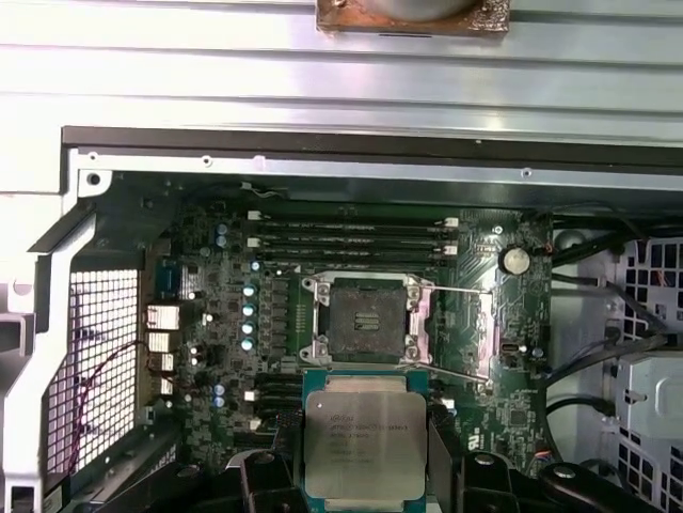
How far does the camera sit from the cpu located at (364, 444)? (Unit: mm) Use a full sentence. The z-distance from the camera to the cpu located at (364, 444) is 151 mm.
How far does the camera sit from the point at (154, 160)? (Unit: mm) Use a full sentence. The z-distance from the camera to the point at (154, 160) is 187 mm.
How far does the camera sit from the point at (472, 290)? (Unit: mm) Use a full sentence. The z-distance from the camera to the point at (472, 290) is 337 mm.
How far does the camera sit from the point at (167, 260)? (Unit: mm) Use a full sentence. The z-distance from the camera to the point at (167, 260) is 331 mm.
